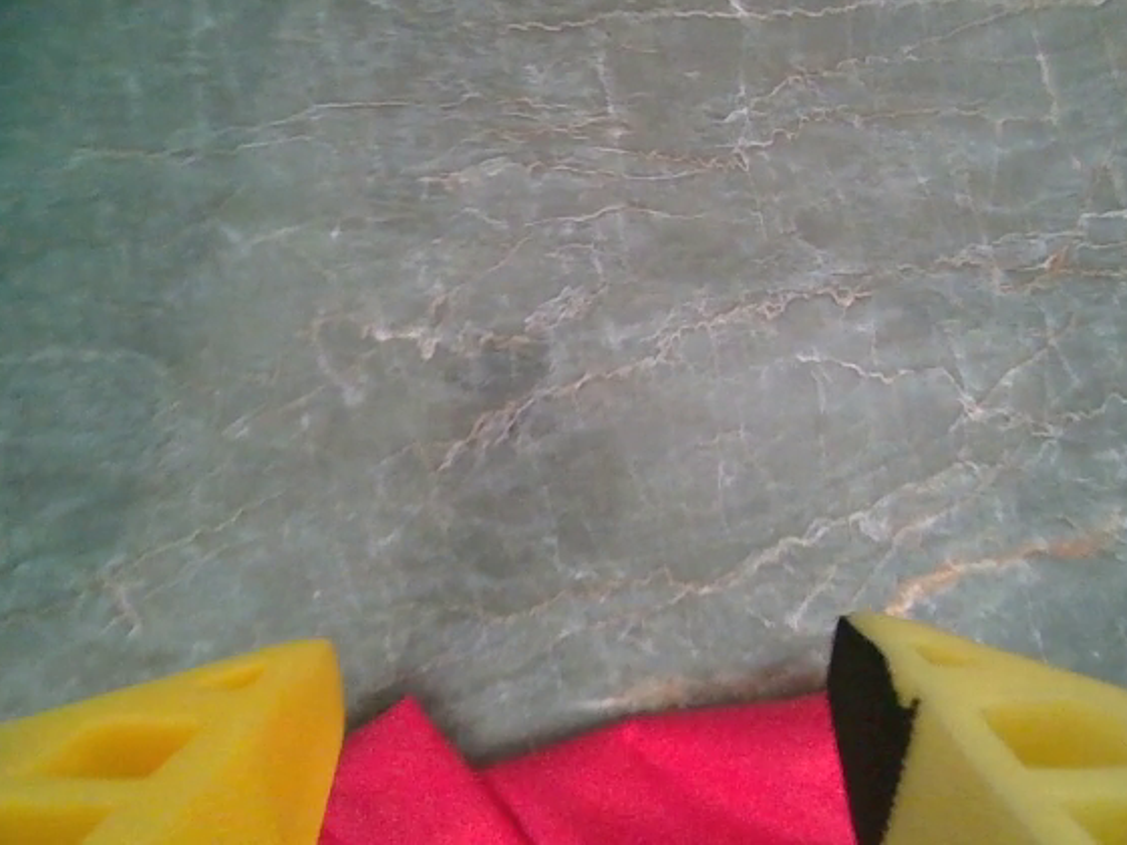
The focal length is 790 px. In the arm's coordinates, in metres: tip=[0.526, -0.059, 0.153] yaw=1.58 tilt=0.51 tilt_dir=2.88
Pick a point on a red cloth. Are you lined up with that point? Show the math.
Red cloth: at (723, 775)
Going straight down, the gripper lands at: (517, 503)
Error right in the image ≈ 0.054 m
Error up in the image ≈ -0.076 m
Image right, in the arm's axes = (cos(yaw), sin(yaw)) = (cos(1.58), sin(1.58)) = (-0.009, 1.000)
Image up, in the arm's axes = (-sin(yaw), cos(yaw)) = (-1.000, -0.009)
Move = error right × image right + error up × image up = 0.054 × (-0.009, 1.000) + (-0.076) × (-1.000, -0.009) = (0.076, 0.055) m
Target = tip + move = (0.526, -0.059) + (0.076, 0.055) = (0.602, -0.004) m
Distance to move = √(0.076² + 0.055²) = 0.094 m
Lined up (within 0.02 m)? 0.094 ≥ 0.02, so no
